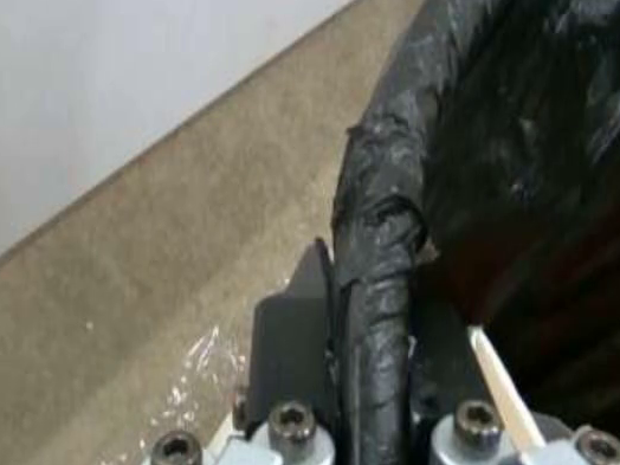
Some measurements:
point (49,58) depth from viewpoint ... 19 inches.
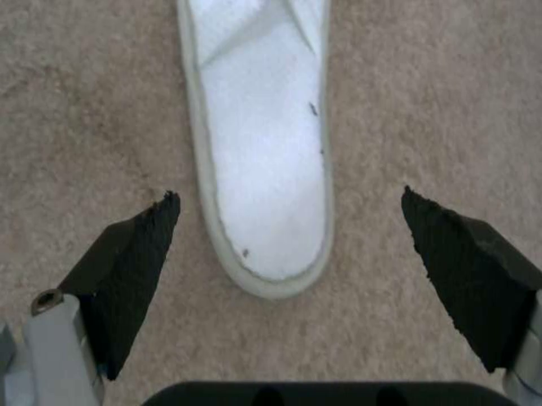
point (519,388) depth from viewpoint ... 3 inches.
